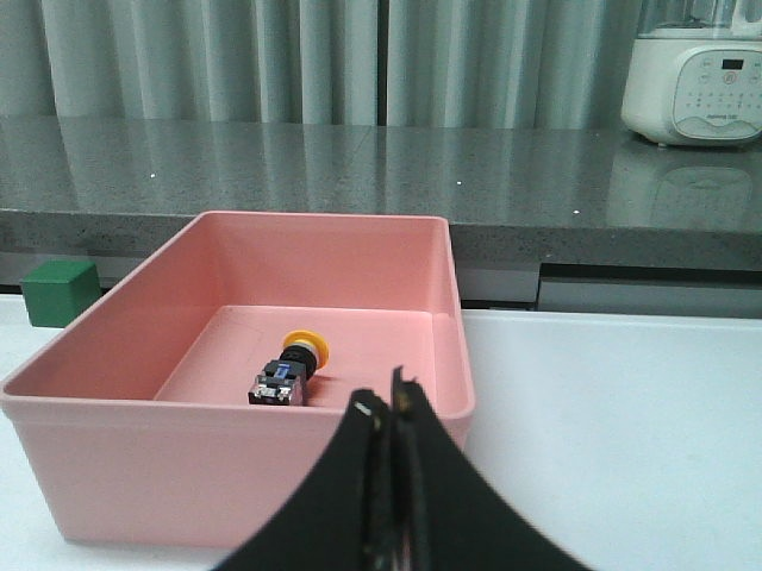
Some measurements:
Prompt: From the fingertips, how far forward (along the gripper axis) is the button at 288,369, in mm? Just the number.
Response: 274

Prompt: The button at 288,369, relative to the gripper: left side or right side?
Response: left

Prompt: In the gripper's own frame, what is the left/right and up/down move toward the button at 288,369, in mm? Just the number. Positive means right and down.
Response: (-69, 144)

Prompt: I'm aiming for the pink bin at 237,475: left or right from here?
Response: left

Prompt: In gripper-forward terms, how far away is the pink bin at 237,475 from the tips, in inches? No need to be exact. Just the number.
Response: 6

